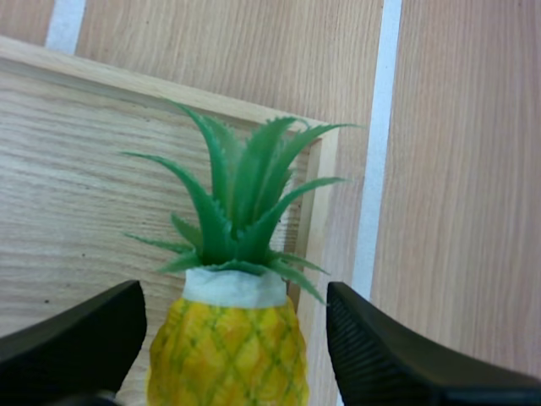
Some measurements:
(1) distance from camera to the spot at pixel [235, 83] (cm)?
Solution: 16.7 cm
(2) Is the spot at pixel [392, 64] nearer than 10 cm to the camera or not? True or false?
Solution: False
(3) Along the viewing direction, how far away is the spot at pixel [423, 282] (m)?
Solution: 0.187 m
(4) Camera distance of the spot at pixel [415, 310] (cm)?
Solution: 18.5 cm
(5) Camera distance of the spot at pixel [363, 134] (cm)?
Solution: 18.4 cm
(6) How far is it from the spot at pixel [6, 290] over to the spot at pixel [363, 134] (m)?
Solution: 0.182 m
